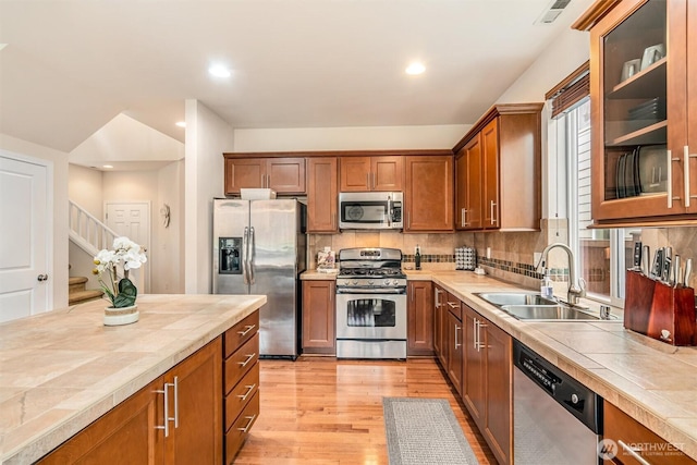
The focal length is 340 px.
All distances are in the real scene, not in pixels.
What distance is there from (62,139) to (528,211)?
473 cm

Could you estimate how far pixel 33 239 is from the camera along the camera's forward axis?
11.7 feet

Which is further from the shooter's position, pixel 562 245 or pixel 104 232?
pixel 104 232

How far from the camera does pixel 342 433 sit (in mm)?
2318

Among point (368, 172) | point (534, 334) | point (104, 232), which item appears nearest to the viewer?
point (534, 334)

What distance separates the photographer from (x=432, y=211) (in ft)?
13.3

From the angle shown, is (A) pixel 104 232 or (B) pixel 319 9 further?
(A) pixel 104 232

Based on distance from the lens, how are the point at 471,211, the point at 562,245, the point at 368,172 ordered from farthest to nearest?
1. the point at 368,172
2. the point at 471,211
3. the point at 562,245

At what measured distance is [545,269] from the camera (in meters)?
2.23

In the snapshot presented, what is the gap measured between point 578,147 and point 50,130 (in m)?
4.83

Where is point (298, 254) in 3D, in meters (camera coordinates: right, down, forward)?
(-0.57, 0.25, 3.84)

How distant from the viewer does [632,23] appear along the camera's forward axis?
1341 mm

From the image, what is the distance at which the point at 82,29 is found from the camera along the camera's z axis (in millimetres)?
2273

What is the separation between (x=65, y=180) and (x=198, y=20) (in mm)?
3005

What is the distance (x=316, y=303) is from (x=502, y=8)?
10.0ft

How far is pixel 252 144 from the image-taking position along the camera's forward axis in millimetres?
4453

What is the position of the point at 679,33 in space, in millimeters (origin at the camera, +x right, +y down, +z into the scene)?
(1097, -662, 1116)

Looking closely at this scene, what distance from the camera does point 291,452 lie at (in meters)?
2.12

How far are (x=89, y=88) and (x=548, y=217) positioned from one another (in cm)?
415

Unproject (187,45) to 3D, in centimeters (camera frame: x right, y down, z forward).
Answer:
(-117, -137, 245)

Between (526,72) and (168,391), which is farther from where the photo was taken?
(526,72)

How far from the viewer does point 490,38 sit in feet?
7.78

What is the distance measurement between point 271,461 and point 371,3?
283 centimetres
